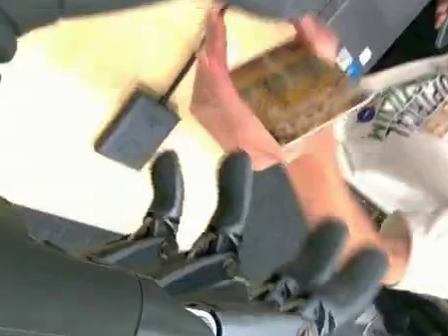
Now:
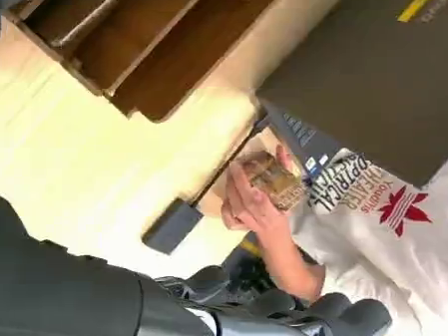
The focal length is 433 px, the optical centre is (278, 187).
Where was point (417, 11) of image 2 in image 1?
out of view
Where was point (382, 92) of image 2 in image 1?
out of view
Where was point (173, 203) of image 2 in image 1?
[130, 98]
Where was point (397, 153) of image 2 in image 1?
out of view
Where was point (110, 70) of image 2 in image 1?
out of view
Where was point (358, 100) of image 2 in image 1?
out of view
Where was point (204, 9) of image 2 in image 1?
out of view
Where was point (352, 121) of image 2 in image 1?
out of view
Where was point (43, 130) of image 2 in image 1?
out of view
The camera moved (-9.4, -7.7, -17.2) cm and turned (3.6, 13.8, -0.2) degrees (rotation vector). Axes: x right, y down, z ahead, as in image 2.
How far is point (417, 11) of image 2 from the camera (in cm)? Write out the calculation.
Match in image 1: out of view, so can't triangulate
Depth by eye ≈ 43.0 cm
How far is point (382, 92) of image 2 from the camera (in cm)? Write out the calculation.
Match in image 1: out of view, so can't triangulate
Depth by eye ≈ 39.5 cm
